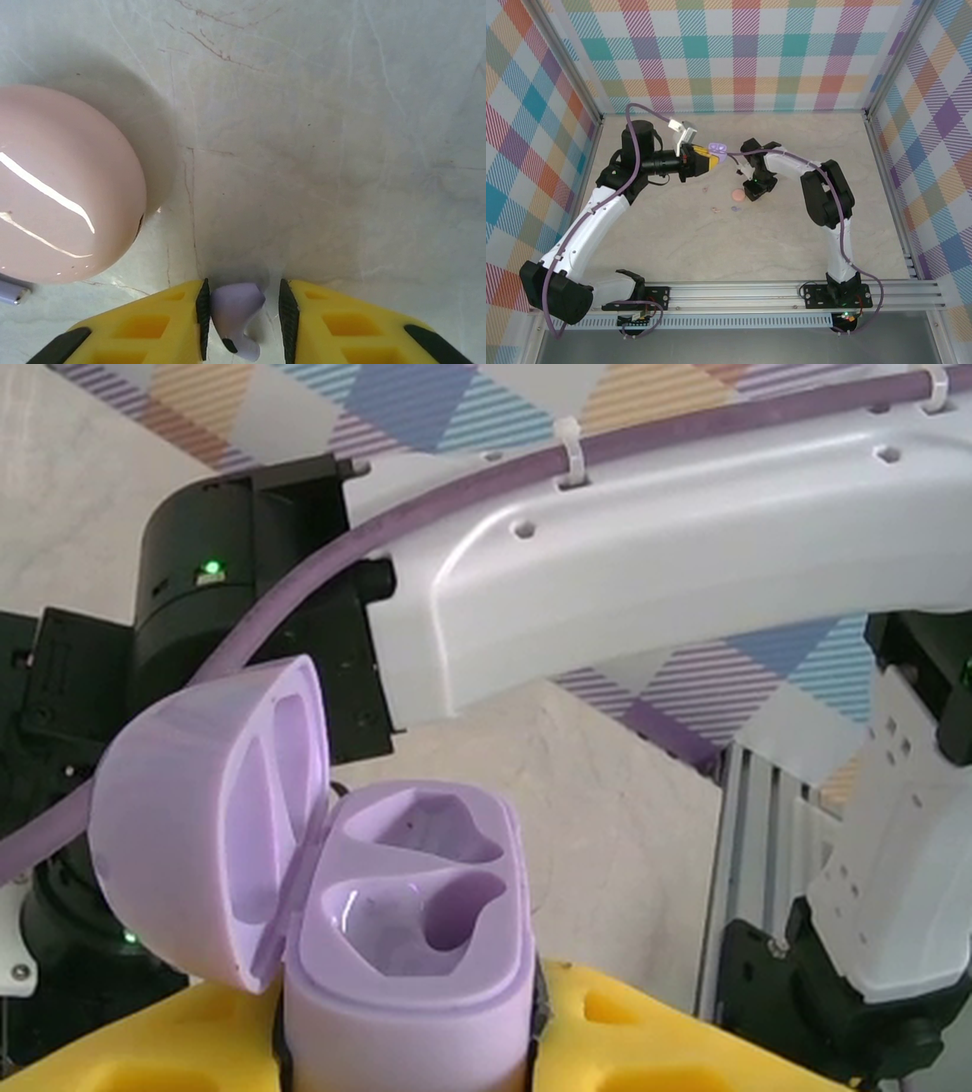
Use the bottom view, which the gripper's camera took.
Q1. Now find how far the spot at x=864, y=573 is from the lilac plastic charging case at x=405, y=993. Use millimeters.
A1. 221 mm

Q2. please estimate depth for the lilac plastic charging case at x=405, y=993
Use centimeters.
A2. 6.7 cm

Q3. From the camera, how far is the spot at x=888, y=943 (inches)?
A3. 17.3 in

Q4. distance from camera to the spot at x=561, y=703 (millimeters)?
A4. 760 mm

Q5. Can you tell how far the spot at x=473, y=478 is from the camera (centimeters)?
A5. 23.2 cm

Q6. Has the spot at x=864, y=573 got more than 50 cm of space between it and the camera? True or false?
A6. false

